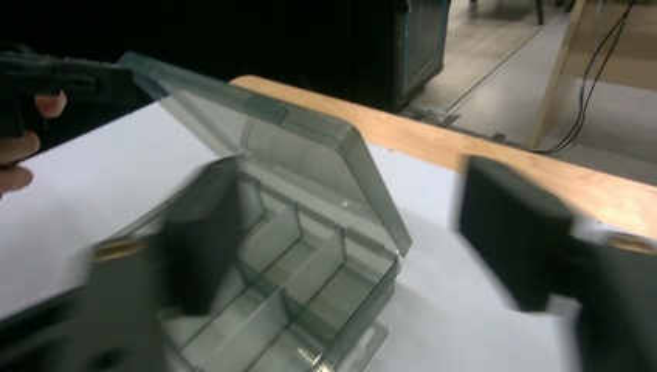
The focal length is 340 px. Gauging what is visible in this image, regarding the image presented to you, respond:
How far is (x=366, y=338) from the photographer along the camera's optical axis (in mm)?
193

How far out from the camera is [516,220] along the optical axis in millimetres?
75

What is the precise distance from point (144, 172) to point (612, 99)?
213.6 centimetres

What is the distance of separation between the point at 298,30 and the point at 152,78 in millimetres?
1116

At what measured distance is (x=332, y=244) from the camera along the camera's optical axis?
0.244 meters

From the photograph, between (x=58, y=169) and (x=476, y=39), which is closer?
(x=58, y=169)

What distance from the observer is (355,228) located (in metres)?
0.236

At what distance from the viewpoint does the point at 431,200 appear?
1.047ft

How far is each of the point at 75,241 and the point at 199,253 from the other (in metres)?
0.341

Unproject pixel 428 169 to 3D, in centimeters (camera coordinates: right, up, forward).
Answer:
(10.5, 1.7, 35.3)

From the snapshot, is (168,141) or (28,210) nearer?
(28,210)

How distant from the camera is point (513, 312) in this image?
0.228m

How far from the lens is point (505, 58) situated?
229.0 centimetres

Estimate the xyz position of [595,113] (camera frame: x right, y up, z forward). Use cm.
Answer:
(129.1, 34.7, 161.2)

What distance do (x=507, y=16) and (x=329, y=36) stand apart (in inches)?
96.46

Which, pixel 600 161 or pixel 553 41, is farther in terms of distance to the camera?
pixel 553 41

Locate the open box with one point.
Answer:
(287, 279)

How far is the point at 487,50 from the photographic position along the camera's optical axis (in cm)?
242.1
